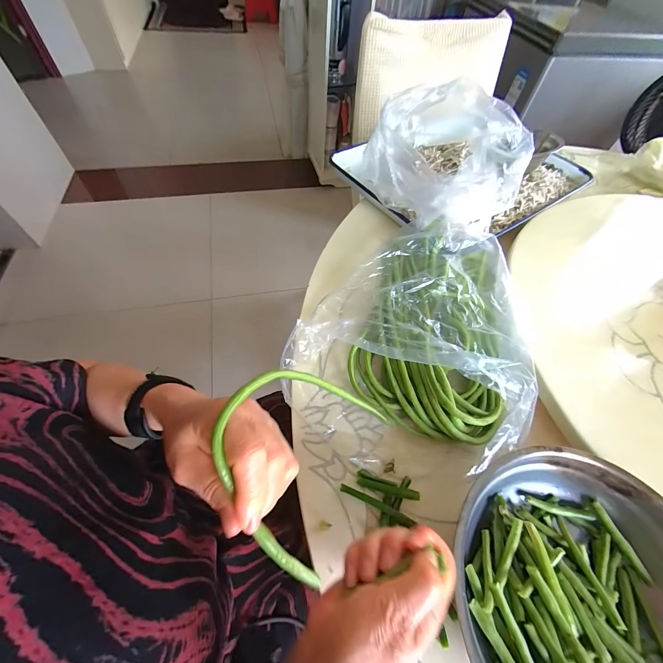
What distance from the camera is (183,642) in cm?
20.8

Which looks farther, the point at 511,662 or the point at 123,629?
the point at 511,662

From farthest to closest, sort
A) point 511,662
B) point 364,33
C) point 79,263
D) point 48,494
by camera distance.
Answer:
1. point 79,263
2. point 364,33
3. point 511,662
4. point 48,494

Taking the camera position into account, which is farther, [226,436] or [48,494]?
[48,494]

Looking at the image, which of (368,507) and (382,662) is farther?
(368,507)

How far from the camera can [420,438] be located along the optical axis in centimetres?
33.9

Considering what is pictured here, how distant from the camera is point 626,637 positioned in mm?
247

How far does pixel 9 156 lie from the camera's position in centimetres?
125.7

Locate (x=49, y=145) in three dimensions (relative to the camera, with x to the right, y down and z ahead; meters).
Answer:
(-1.224, -0.808, 1.308)

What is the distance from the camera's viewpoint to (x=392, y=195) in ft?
1.604

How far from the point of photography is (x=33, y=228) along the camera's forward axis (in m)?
1.408

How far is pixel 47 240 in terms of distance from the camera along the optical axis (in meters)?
1.446

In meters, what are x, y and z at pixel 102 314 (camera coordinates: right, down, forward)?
(-1.072, -0.079, 1.413)

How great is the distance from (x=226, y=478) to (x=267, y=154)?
2.686 m

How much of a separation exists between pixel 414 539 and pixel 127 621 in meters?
0.197

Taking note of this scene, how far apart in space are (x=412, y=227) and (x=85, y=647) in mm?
547

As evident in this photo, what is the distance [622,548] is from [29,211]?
2.124 metres

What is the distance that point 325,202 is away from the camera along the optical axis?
164.6cm

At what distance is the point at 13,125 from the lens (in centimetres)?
121.8

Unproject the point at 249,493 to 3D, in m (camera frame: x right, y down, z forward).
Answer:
(-0.047, 0.094, 0.174)

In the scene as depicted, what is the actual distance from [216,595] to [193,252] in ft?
5.460

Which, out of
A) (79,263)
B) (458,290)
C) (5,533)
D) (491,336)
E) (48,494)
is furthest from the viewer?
(79,263)

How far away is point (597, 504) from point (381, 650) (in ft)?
0.845
